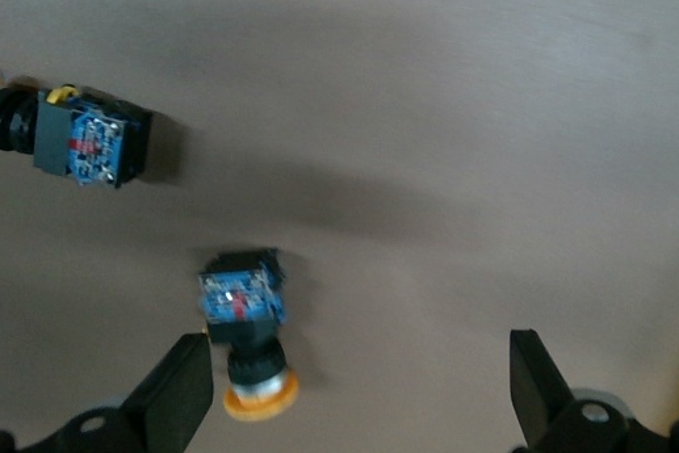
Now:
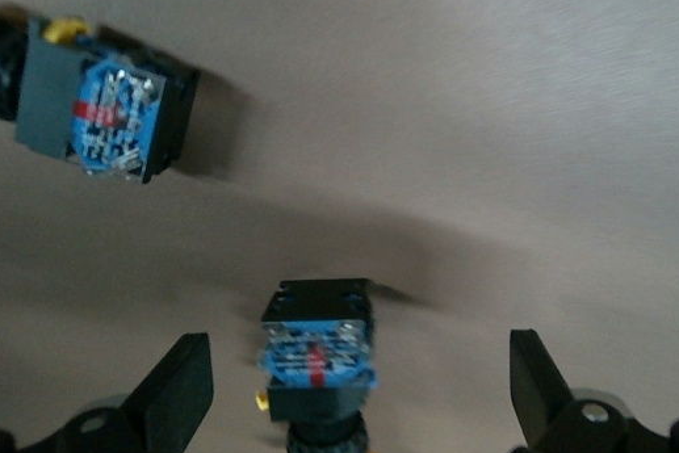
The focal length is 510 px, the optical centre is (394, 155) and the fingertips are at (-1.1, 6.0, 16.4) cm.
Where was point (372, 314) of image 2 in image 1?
[279, 271]
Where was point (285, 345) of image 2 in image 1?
[216, 292]
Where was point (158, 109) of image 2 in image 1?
[121, 141]
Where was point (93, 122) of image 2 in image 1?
[81, 152]
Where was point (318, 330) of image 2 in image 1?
[236, 279]
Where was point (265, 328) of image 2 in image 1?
[202, 280]
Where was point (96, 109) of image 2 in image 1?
[82, 143]
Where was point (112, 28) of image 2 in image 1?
[91, 89]
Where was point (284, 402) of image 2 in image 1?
[219, 332]
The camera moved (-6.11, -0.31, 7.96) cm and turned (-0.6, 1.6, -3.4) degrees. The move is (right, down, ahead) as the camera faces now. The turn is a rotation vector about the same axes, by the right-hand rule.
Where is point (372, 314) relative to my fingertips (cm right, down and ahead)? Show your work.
In image 1: (279, 271)
Lens distortion: small
Corrected for the turn = (279, 271) rotated by (0.6, -1.6, 3.4) degrees = (258, 259)
Parallax in x = 258 − 372 = -114 px
Pixels from centre = 258 − 394 = -136 px
Depth = (focal length × move right − pixels from centre × move ahead) / parallax = (510 × (-6.11) − (-136) × 7.96) / (-114) = (-3116.1 − (-1082.56)) / (-114) = -2033.54 / (-114) = 17.8 cm
Right of the camera = (x − centre x) × depth / focal length = (372 − 394) × 17.8 / 510 = -0.8 cm
Down from the camera = (y − centre y) × depth / focal length = (314 − 155) × 17.8 / 510 = 5.5 cm
Offset = (right, down, depth) − fingertips = (-0.8, 5.5, 17.8) − (-1.1, 6.0, 16.4) = (0.3, -0.5, 1.4) cm
If I closed now, would that point be between the fingertips? no
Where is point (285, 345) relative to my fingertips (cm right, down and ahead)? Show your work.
In image 1: (216, 292)
Lens distortion: small
Corrected for the turn = (216, 292) rotated by (0.6, -1.6, 3.4) degrees = (193, 276)
Parallax in x = 193 − 285 = -92 px
Pixels from centre = 193 − 394 = -201 px
Depth = (focal length × move right − pixels from centre × move ahead) / parallax = (510 × (-6.11) − (-201) × 7.96) / (-92) = (-3116.1 − (-1599.96)) / (-92) = -1516.14 / (-92) = 16.5 cm
Right of the camera = (x − centre x) × depth / focal length = (285 − 394) × 16.5 / 510 = -3.5 cm
Down from the camera = (y − centre y) × depth / focal length = (345 − 155) × 16.5 / 510 = 6.1 cm
Offset = (right, down, depth) − fingertips = (-3.5, 6.1, 16.5) − (-1.1, 6.0, 16.4) = (-2.4, 0.1, 0.1) cm
If I closed now, would that point be between the fingertips? maybe
